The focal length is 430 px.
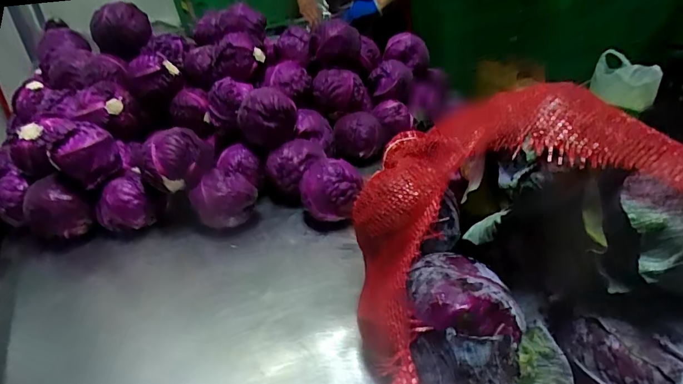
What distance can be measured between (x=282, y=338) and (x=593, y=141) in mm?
454

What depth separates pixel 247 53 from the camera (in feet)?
4.251

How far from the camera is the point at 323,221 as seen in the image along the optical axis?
833 millimetres

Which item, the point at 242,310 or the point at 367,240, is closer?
the point at 367,240

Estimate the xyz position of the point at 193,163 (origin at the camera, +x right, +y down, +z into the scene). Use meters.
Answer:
(-0.294, -0.057, 0.856)

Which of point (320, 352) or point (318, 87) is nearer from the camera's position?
point (320, 352)

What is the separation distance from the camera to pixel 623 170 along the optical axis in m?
0.376

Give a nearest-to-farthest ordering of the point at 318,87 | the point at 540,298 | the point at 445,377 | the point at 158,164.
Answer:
the point at 445,377 → the point at 540,298 → the point at 158,164 → the point at 318,87

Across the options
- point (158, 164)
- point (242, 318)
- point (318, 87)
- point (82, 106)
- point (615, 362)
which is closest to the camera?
point (615, 362)

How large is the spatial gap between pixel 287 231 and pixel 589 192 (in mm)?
624

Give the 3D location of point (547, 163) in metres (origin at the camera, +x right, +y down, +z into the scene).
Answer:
(0.190, -0.026, 0.398)

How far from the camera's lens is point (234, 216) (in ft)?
2.746

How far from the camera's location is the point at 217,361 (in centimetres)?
58.2

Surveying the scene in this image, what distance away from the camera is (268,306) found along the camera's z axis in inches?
26.03

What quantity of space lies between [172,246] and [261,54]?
68.7 centimetres

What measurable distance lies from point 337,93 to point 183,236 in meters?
0.677

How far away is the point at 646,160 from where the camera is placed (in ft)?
1.258

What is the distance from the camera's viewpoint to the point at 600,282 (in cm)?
39.0

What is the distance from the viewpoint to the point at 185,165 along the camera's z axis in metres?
0.840

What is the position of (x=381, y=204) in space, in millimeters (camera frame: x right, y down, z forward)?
(48, 15, 511)

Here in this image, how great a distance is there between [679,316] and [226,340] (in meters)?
0.526

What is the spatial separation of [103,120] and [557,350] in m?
1.038
